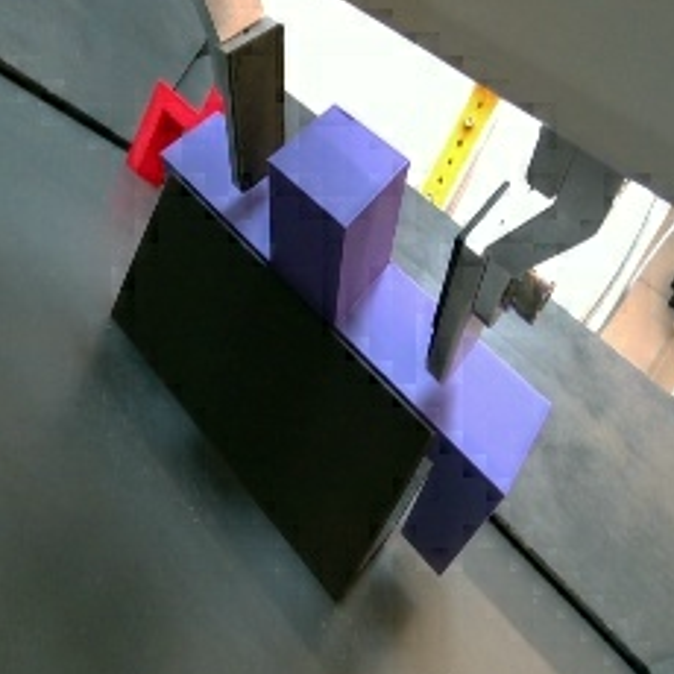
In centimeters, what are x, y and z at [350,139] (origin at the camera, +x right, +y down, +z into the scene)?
(0.4, -4.5, 13.9)

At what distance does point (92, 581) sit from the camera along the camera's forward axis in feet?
0.288

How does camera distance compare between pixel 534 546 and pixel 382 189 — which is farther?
pixel 534 546

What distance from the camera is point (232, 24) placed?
13.3cm

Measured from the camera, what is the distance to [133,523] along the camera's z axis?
10.7 cm

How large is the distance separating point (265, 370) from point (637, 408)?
1.247 ft

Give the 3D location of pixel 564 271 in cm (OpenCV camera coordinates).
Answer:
(46.5, -10.2, 96.1)

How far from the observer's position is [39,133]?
11.82 inches

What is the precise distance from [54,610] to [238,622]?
0.041 m

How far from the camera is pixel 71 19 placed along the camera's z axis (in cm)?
40.6

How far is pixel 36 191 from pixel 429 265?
13.21 inches

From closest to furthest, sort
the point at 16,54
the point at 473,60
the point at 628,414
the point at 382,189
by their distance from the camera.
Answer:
the point at 473,60 < the point at 382,189 < the point at 16,54 < the point at 628,414

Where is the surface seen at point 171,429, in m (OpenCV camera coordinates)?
(-0.054, 0.023, 0.147)

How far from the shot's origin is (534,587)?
11.56 inches

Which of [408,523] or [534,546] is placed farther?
[534,546]

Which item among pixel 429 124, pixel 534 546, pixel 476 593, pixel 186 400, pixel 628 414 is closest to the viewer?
pixel 186 400

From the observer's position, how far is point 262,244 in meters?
0.159

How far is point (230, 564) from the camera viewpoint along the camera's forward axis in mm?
119

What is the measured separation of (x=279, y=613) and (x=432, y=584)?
9.7 centimetres

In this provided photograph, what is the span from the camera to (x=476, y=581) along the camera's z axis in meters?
0.231

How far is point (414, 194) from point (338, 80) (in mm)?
402

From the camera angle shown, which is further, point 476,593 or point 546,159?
point 476,593

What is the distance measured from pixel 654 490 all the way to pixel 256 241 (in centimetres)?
36.4
